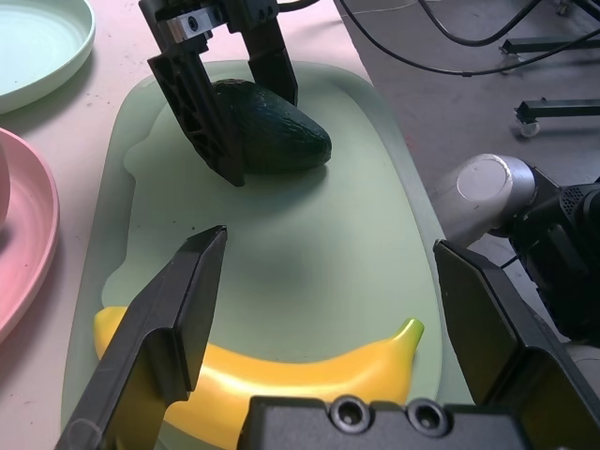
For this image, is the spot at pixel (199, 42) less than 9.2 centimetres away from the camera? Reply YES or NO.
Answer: NO
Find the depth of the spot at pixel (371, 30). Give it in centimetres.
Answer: 181.6 centimetres
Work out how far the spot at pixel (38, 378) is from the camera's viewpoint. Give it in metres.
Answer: 0.175 metres
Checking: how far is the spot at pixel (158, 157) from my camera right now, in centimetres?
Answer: 26.0 centimetres
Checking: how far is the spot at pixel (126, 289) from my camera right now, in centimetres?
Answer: 20.3 centimetres
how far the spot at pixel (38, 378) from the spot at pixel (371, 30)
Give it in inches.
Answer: 78.8 inches
